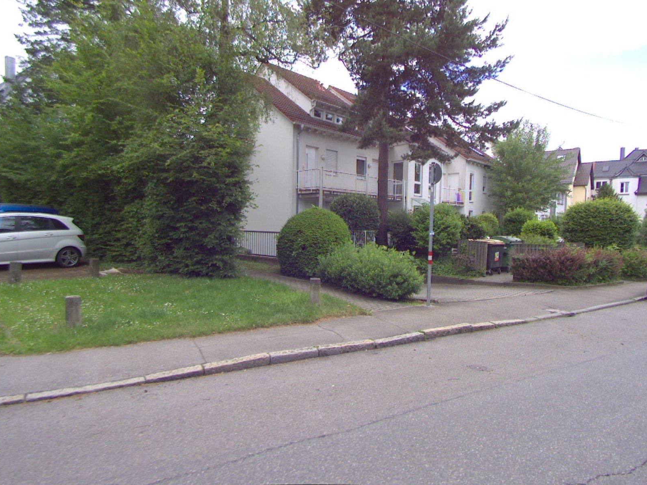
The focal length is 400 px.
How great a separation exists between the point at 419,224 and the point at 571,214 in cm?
845

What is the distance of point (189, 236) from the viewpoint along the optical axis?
961cm

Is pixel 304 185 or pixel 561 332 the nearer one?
pixel 561 332

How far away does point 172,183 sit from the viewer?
9545mm

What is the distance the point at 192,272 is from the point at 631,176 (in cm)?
7838

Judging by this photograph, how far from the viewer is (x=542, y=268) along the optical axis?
13.2 m

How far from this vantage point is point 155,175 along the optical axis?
9902 mm

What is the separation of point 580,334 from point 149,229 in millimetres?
10058

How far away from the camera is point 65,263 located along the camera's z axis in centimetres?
1197

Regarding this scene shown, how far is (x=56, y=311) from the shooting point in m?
6.34

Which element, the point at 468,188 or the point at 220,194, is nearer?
the point at 220,194

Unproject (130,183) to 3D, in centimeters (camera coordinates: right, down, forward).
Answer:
(-537, -158, 1097)

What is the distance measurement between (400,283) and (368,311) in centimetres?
178

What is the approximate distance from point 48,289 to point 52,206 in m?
8.30

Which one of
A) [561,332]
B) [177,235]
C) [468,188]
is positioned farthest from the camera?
[468,188]

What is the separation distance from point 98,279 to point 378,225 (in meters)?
12.7

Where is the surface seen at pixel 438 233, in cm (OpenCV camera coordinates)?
(454, -35, 1587)

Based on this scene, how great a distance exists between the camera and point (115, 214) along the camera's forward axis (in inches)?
480

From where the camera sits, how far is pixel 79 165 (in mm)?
12791

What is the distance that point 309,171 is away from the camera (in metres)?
19.5

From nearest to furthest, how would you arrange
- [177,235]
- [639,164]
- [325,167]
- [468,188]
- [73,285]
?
[73,285]
[177,235]
[325,167]
[468,188]
[639,164]

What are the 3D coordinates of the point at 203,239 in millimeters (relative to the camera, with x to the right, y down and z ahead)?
(-2888, -70, 9512)

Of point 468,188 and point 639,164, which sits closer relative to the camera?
point 468,188
